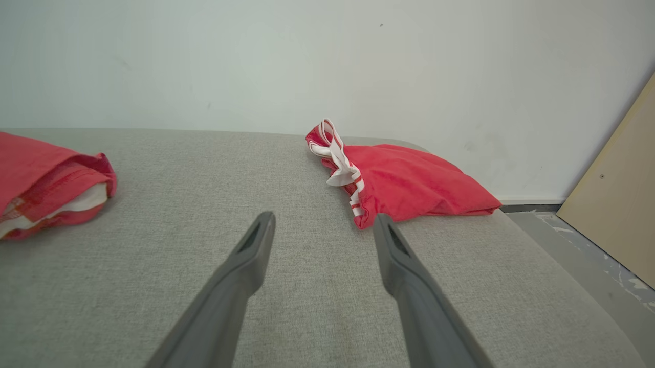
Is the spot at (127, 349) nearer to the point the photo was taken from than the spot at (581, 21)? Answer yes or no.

Yes.

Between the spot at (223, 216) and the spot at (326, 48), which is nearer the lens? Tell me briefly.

Pretty sure it's the spot at (223, 216).

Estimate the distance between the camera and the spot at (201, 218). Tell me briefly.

Its depth is about 9.6 inches.

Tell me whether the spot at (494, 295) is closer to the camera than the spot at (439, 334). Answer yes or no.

No.

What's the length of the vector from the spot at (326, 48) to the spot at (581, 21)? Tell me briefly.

Straight line: 28.7 inches.

